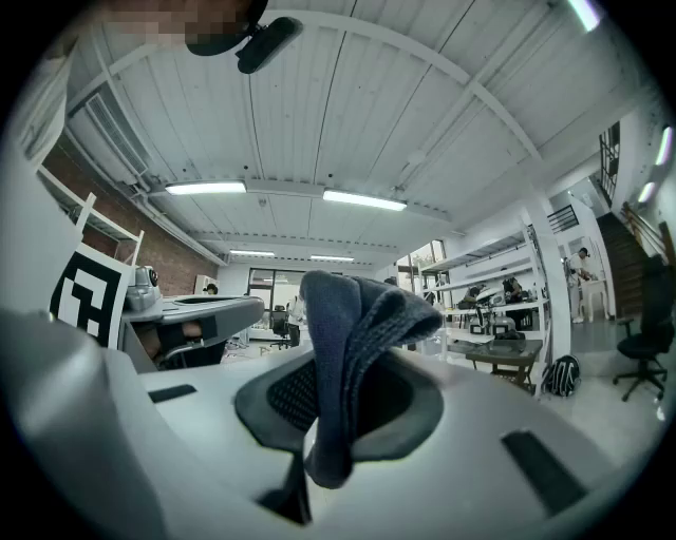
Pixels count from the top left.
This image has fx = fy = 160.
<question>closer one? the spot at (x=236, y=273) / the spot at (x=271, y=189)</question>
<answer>The spot at (x=271, y=189)</answer>
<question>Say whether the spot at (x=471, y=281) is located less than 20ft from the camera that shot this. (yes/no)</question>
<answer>Yes</answer>
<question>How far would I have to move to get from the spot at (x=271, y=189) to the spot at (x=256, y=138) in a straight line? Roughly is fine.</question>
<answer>2ft</answer>
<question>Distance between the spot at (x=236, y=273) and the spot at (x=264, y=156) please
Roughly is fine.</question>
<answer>15ft</answer>
